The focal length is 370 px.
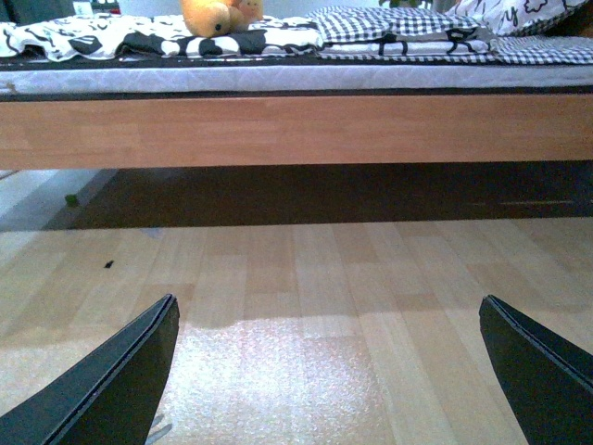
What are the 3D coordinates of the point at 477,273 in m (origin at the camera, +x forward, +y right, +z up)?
(0.987, 0.488, -0.128)

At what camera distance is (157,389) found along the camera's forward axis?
8.9cm

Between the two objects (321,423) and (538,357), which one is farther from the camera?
(321,423)

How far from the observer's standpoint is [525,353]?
83 millimetres

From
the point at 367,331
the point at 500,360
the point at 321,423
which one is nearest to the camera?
the point at 500,360

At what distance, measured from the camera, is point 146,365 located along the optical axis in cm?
8.4

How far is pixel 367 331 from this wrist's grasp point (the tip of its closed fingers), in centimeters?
77.7

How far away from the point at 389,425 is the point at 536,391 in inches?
25.12

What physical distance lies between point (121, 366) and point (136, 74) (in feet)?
3.101

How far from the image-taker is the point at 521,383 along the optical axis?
3.37 inches

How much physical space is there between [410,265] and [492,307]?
3.171ft

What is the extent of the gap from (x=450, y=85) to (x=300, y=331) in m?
0.698

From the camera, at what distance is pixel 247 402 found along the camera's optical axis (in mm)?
675

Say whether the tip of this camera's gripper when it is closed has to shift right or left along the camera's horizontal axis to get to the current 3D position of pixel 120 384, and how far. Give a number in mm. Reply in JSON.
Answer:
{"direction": "left", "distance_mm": 43}

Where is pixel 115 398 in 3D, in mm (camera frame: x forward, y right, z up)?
(73, -36, -34)

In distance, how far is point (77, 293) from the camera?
921 millimetres

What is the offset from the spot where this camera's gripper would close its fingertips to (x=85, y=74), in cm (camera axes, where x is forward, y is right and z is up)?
(76.4, -50.6, 38.1)

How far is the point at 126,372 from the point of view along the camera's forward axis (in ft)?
0.248

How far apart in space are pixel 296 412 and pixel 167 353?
2.107ft

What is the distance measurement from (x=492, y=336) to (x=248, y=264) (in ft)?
3.129

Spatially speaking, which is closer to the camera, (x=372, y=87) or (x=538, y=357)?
(x=538, y=357)

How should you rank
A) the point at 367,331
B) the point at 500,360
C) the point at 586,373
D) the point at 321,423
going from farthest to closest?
the point at 367,331 > the point at 321,423 > the point at 500,360 > the point at 586,373

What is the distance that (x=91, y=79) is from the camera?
86.5 cm

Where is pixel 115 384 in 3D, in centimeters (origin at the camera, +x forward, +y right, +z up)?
(7.2, -3.6, -3.1)

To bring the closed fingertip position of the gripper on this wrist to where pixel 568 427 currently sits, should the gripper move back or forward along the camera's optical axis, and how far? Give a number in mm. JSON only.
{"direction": "back", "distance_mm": 27}

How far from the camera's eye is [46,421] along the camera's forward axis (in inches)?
2.38
